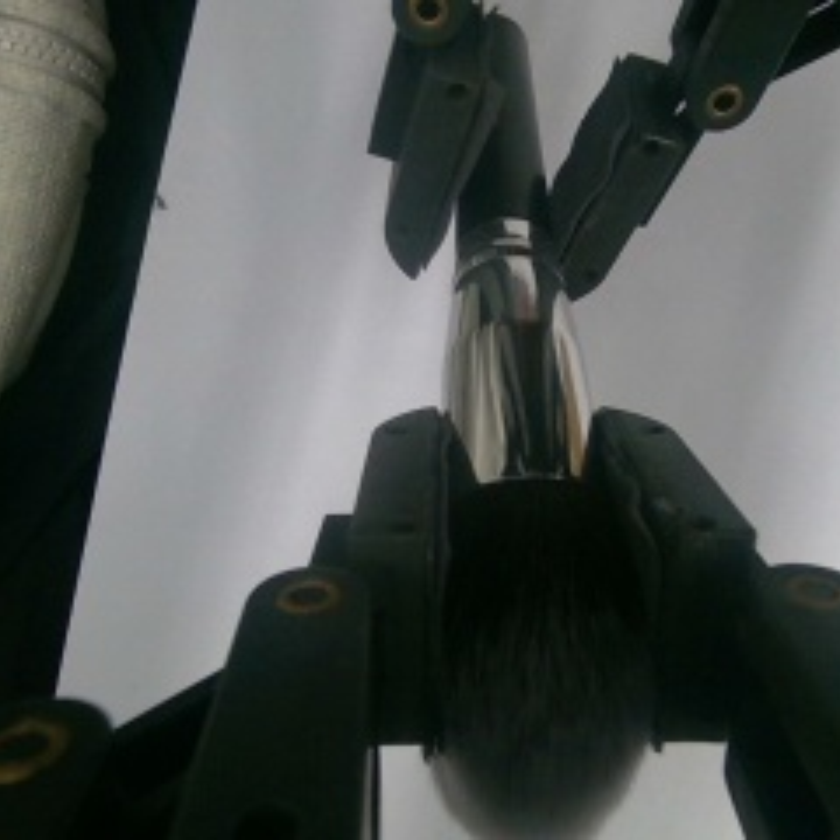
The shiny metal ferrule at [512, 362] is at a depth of 3.4 in.
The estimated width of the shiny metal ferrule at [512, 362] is 0.6 in.
